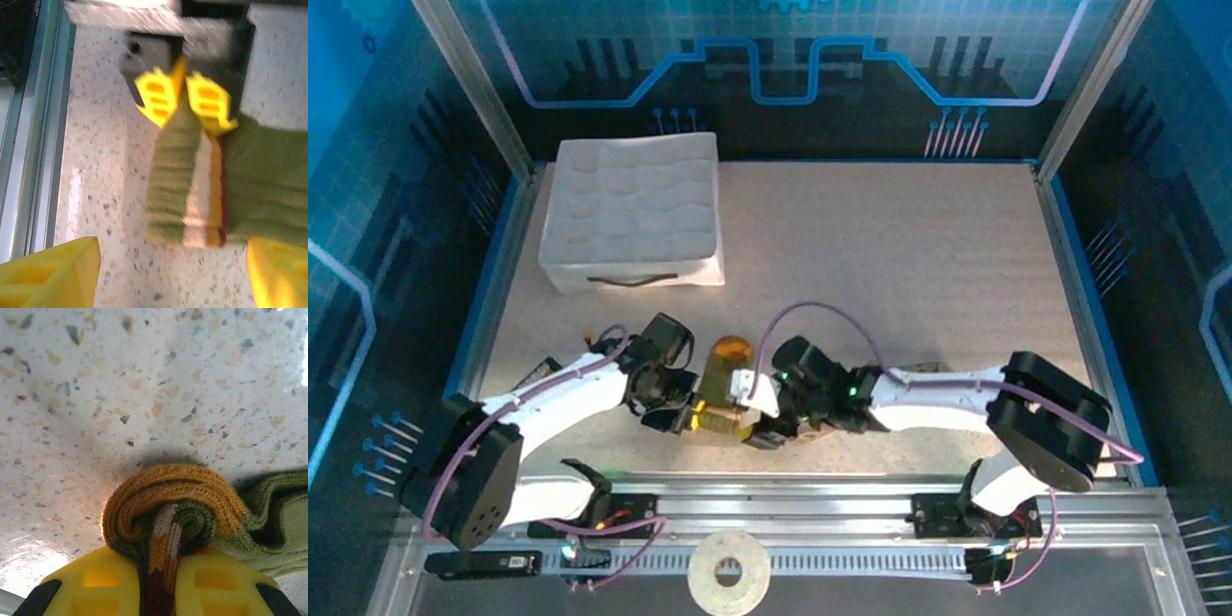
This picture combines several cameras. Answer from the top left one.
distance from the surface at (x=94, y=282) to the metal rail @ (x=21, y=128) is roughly 14.5cm
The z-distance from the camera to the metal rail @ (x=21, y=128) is 19.4cm.
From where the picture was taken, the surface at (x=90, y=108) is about 19.7cm away.
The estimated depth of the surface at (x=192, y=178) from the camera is 13.1cm.
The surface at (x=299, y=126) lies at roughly 18.2cm from the camera.
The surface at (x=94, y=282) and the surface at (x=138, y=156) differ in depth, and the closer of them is the surface at (x=94, y=282).
